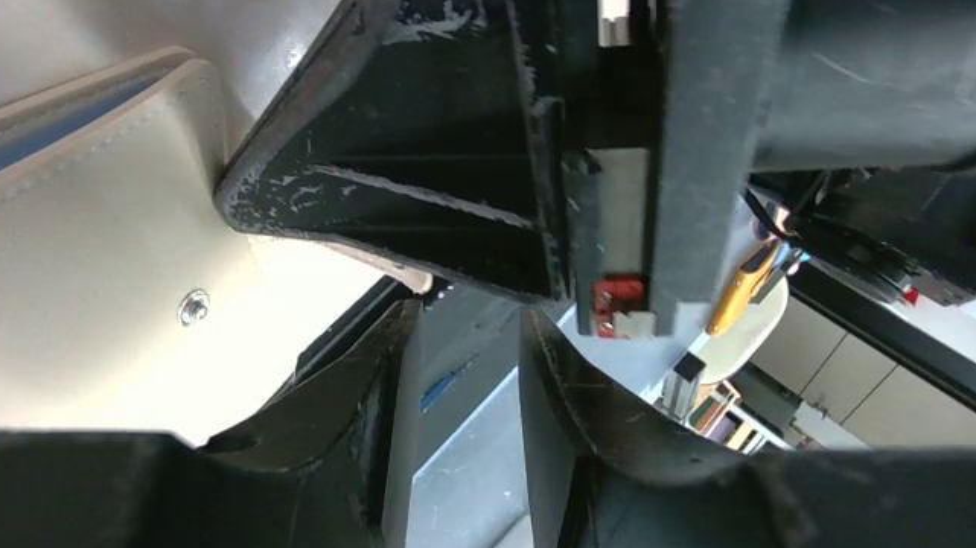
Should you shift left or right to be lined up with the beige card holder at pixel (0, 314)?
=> left
